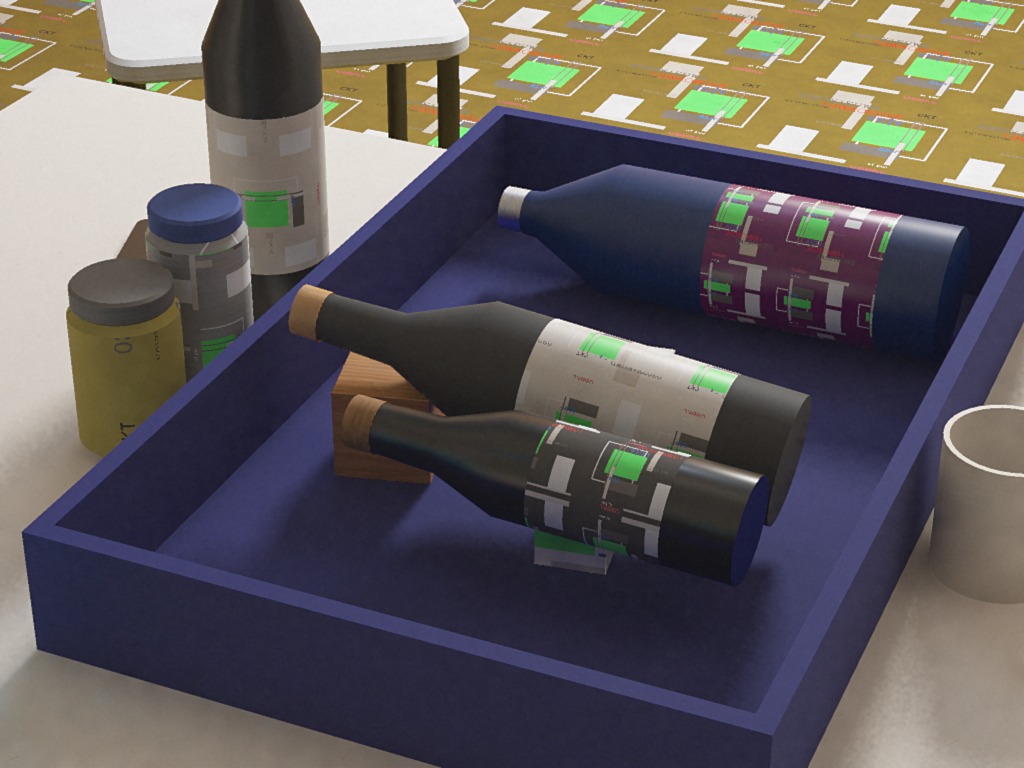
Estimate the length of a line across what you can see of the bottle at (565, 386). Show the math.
Actual size ≈ 30.5 cm
Edge pixels: (295, 296), (797, 463)
Apparent size = √((797 - 295)² + (463 - 296)²) = 529 px
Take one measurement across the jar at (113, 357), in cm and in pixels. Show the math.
Actual size ≈ 6.6 cm
Edge pixels: (71, 362), (183, 349)
Apparent size = √((183 - 71)² + (362 - 349)²) = 113 px
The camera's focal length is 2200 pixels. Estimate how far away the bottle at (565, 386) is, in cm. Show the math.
Depth = focal length · actual size / apparent size = 2200 · 30.5 / 529 = 126.8 cm
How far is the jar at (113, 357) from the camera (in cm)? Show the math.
Depth = focal length · actual size / apparent size = 2200 · 6.6 / 113 = 128.5 cm
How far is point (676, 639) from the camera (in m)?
1.164
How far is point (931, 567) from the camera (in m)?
1.225
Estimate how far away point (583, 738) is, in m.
1.032
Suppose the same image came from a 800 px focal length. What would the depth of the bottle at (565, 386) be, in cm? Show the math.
Depth = focal length · actual size / apparent size = 800 · 30.5 / 529 = 46.1 cm
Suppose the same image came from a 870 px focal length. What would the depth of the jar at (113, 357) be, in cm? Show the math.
Depth = focal length · actual size / apparent size = 870 · 6.6 / 113 = 50.8 cm
